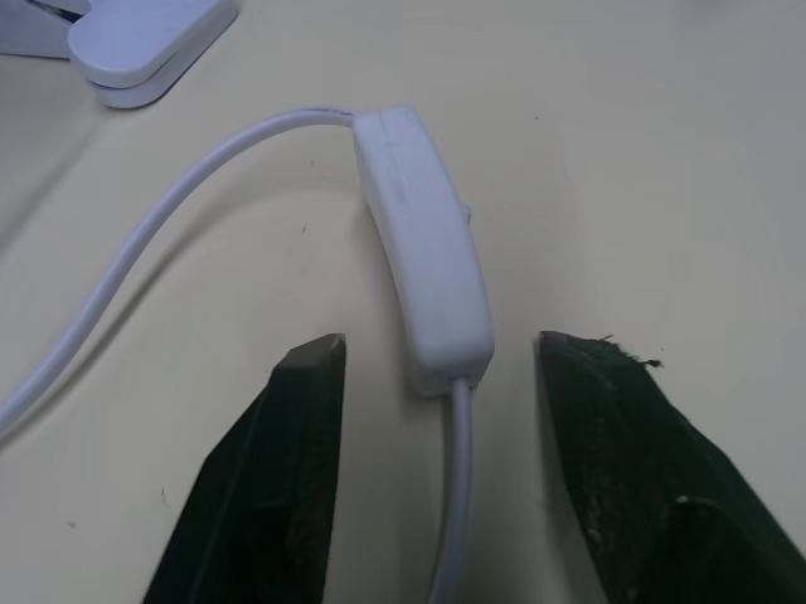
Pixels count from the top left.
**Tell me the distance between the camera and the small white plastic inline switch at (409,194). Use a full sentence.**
As far as I can tell, the small white plastic inline switch at (409,194) is 9 cm from the camera.

